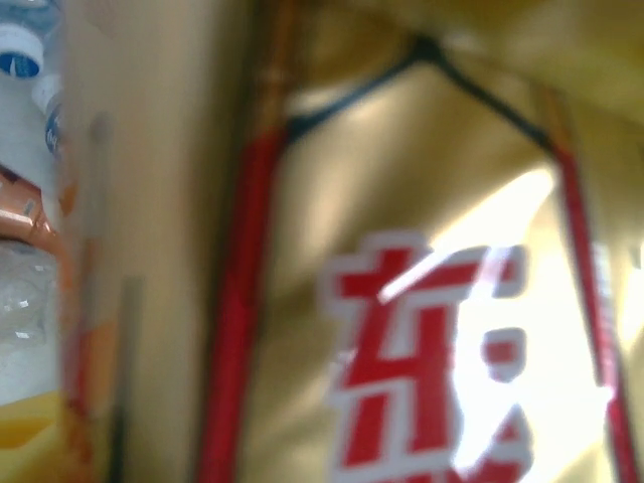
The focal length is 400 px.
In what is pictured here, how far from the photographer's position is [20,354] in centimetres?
23.9

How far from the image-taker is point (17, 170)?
27.7 cm

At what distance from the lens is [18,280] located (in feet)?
0.70

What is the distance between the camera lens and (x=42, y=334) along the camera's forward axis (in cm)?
24.8

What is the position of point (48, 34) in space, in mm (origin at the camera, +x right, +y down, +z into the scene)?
(-204, -159, 298)

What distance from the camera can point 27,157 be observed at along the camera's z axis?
28.4cm

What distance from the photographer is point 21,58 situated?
27.6cm

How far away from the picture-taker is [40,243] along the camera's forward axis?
23.8cm

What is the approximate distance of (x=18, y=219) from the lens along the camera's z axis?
0.23 metres

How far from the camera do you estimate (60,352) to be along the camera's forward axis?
0.816 ft
